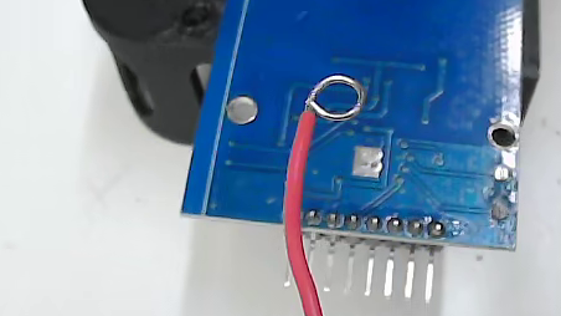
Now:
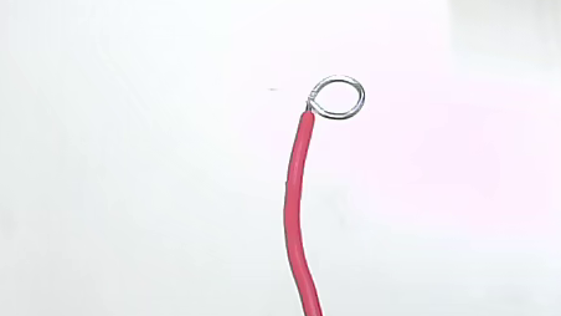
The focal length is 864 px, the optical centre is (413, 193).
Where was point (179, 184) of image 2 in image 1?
out of view
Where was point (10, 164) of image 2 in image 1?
out of view
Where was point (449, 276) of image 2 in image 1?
out of view
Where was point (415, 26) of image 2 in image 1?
out of view
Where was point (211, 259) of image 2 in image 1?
out of view
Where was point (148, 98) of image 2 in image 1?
out of view
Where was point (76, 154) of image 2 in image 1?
out of view
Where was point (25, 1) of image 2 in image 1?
out of view
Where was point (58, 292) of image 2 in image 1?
out of view
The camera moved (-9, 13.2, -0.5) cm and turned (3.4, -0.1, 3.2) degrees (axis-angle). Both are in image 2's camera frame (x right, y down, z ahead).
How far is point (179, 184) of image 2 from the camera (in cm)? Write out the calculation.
Same point in image 1: out of view, so can't triangulate
Depth by eye ≈ 26.1 cm
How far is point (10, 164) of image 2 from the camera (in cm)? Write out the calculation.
Same point in image 1: out of view, so can't triangulate
Depth by eye ≈ 26.5 cm
